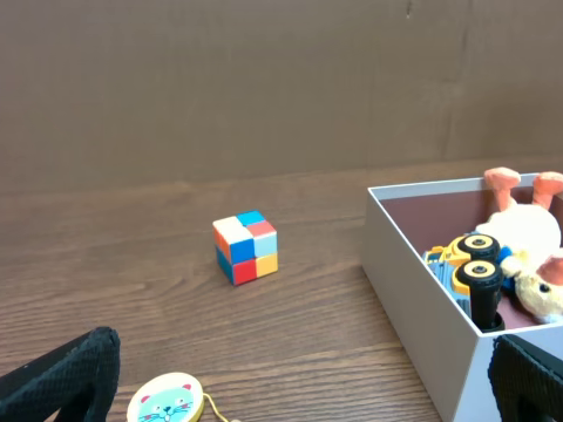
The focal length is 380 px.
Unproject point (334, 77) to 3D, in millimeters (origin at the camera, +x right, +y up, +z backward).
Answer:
(80, 198, -562)

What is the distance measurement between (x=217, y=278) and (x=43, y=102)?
35.9 cm

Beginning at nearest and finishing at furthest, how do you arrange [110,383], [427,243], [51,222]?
[110,383]
[427,243]
[51,222]

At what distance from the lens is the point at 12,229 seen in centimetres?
49.7

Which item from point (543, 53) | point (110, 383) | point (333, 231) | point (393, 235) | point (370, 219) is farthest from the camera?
point (543, 53)

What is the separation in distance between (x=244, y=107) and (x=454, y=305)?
0.43 meters

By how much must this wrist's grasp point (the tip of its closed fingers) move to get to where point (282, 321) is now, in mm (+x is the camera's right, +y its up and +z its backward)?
(-4, -64, -243)

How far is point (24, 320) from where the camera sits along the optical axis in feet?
1.16

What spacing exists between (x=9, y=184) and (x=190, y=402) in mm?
489

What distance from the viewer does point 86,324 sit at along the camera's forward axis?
13.66 inches

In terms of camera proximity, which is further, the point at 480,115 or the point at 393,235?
the point at 480,115

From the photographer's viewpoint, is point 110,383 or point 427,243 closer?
point 110,383

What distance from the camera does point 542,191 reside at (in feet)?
1.15

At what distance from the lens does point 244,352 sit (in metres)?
0.31

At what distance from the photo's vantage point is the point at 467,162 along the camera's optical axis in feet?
2.11

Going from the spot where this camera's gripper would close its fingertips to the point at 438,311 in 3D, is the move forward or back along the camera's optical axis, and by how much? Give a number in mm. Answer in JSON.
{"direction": "forward", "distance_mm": 144}

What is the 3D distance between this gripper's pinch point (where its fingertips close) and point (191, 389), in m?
0.21

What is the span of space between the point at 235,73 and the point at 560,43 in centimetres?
52.1

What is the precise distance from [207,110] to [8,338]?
0.36 meters

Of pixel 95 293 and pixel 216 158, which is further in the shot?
pixel 216 158

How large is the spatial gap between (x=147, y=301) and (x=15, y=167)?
0.35 meters

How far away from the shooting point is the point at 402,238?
0.936ft

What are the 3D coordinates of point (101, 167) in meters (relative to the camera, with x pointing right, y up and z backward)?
(-0.266, 0.065, -0.582)

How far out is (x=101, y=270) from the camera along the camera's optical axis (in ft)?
1.36

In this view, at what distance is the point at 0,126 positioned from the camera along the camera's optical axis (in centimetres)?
53.8

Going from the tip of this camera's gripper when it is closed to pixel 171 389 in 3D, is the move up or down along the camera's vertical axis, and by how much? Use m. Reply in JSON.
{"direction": "down", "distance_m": 0.092}

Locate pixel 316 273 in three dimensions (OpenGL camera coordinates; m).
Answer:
(0.037, -0.065, -0.396)
